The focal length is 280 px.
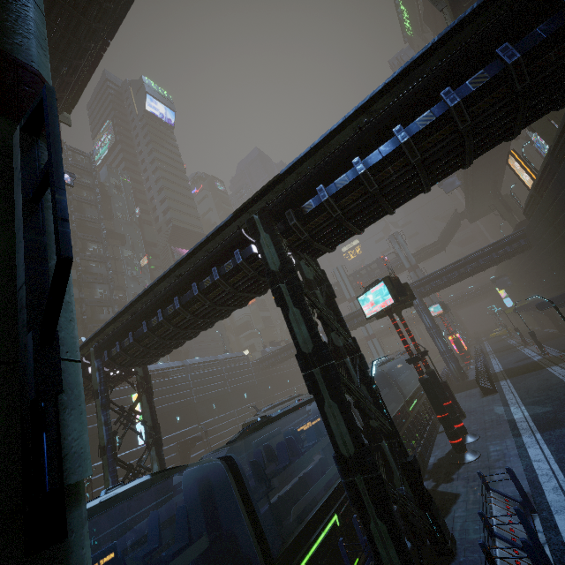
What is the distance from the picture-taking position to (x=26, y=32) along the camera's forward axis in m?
3.65

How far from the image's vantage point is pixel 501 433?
14.7 metres

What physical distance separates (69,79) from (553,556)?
30601mm

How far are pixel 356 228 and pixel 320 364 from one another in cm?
504

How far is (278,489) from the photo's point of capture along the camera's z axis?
11367 mm

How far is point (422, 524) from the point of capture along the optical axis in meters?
8.28

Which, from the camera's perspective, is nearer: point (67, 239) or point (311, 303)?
point (67, 239)

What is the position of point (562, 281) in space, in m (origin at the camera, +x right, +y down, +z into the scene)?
(27.52, -0.13, 27.73)

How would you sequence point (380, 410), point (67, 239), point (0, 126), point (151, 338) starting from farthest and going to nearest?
point (151, 338)
point (380, 410)
point (0, 126)
point (67, 239)

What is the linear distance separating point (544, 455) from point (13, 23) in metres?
18.8

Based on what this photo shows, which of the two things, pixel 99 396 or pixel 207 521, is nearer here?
pixel 207 521

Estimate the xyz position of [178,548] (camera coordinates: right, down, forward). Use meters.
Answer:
(-2.28, 5.84, 6.20)

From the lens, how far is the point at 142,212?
6419 cm

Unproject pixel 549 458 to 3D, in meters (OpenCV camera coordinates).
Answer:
(10.30, 6.79, 10.89)

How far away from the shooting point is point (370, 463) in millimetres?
7488

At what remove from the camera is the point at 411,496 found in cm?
842

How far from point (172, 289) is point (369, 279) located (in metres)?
55.2

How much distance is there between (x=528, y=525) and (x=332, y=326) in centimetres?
678

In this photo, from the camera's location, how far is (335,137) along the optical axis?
870 centimetres

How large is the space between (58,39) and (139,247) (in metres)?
43.4

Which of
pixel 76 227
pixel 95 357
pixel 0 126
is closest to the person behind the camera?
pixel 0 126

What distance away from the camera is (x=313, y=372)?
341 inches

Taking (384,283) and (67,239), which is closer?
(67,239)
